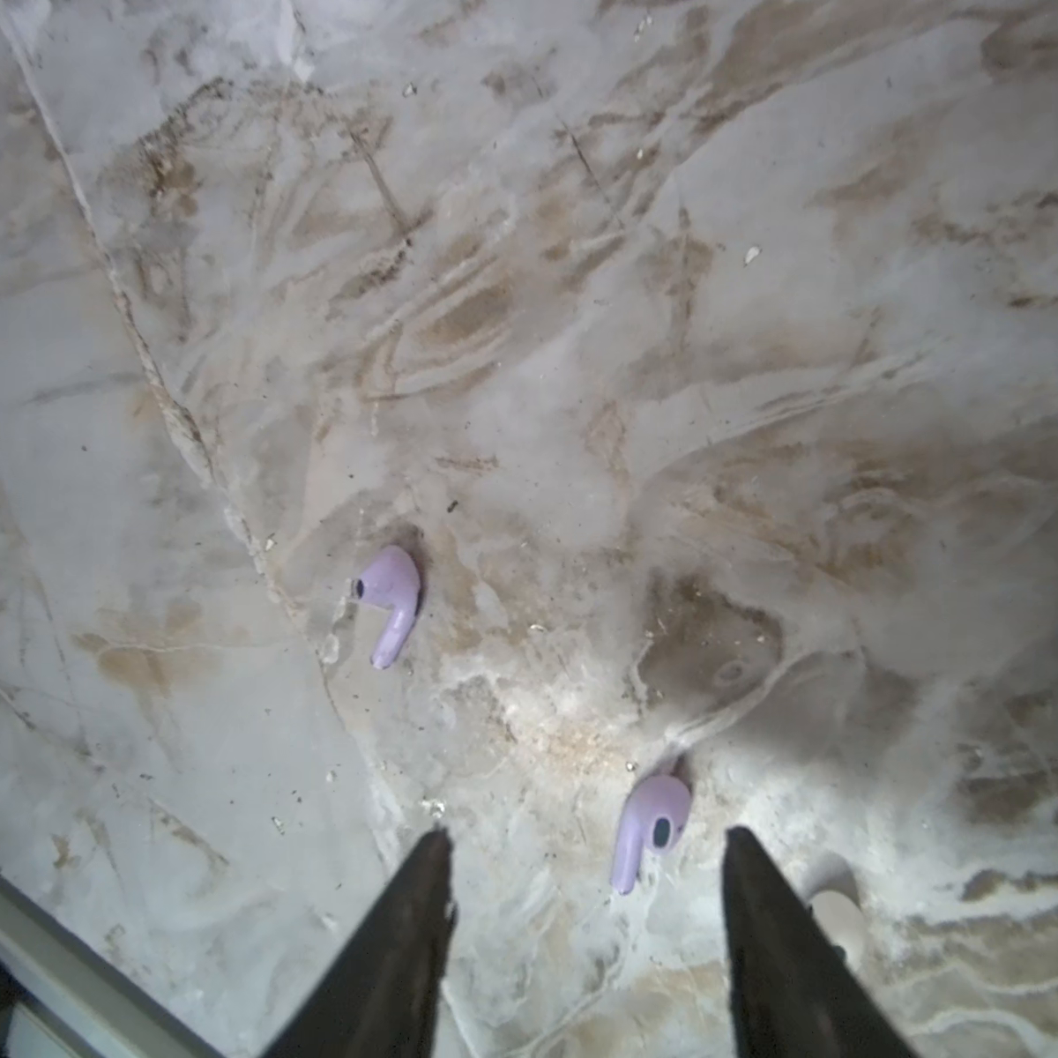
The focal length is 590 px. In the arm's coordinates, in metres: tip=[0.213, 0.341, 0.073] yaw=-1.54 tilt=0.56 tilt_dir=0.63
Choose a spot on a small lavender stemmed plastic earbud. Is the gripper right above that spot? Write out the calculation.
Small lavender stemmed plastic earbud: at (651, 826)
Where the gripper would land: (656, 738)
Error right in the picture ≈ 0.000 m
Error up in the picture ≈ -0.019 m
Picture right, in the arm's axes = (cos(yaw), sin(yaw)) = (cos(-1.54), sin(-1.54)) = (0.031, -1.000)
Picture up, in the arm's axes = (-sin(yaw), cos(yaw)) = (1.000, 0.031)
Move = error right × picture right + error up × picture up = 0.000 × (0.031, -1.000) + (-0.019) × (1.000, 0.031) = (-0.019, -0.001) m
New position = tip + move = (0.213, 0.341) + (-0.019, -0.001) = (0.194, 0.340) m
Length of the move = √((-0.019)² + (-0.001)²) = 0.019 m
Lined up (within 0.02 m)? 0.019 < 0.02, so yes
